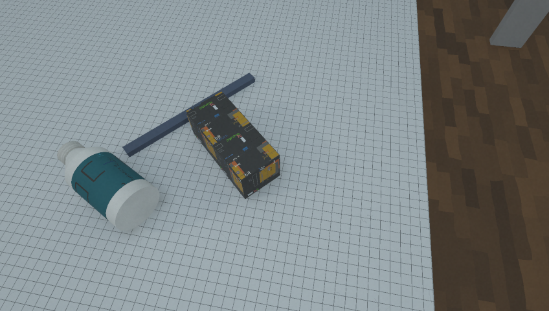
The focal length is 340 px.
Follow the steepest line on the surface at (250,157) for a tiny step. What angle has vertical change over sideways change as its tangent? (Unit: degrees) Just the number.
0

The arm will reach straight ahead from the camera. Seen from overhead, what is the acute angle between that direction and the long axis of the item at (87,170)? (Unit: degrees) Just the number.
52

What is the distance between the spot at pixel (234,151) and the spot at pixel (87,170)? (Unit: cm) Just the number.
16.0

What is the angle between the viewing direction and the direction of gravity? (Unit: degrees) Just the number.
32

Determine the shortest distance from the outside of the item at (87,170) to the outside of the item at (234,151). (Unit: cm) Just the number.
7.7

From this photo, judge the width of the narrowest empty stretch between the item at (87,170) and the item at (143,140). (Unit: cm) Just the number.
1.9

